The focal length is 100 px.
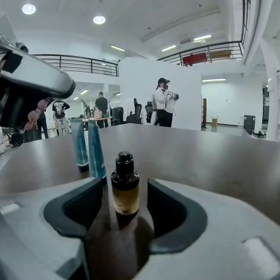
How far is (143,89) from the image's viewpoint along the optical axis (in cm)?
384.6

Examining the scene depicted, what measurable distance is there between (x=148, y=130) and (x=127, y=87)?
4527 millimetres

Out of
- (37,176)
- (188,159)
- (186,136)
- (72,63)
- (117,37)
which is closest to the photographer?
(37,176)

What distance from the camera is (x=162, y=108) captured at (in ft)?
6.61

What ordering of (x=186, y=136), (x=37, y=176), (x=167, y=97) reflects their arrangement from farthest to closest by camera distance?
(x=167, y=97) → (x=186, y=136) → (x=37, y=176)

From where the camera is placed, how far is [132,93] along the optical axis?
4.23 m

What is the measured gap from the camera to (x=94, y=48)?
359.0cm

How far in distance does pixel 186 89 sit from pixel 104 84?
368.6 centimetres

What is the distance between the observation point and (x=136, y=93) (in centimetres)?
413.5

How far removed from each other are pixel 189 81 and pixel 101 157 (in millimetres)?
3701

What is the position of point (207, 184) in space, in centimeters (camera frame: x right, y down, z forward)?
(11.3, 7.5, 14.8)

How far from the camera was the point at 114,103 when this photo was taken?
6.72 meters

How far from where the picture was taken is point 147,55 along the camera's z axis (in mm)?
5986

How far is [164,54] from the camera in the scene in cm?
621.3

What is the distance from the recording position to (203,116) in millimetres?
3985

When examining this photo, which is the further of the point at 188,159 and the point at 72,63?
the point at 72,63

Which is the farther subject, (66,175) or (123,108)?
(123,108)

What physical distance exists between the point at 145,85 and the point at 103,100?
72.75 inches

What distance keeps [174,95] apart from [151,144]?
1913 mm

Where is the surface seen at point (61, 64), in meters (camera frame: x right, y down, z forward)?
(-3.170, -3.131, 2.637)

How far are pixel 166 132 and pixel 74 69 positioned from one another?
5014 mm

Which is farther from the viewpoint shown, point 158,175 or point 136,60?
point 136,60

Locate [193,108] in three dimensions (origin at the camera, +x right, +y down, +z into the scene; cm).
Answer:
(175.9, -96.9, 301.4)
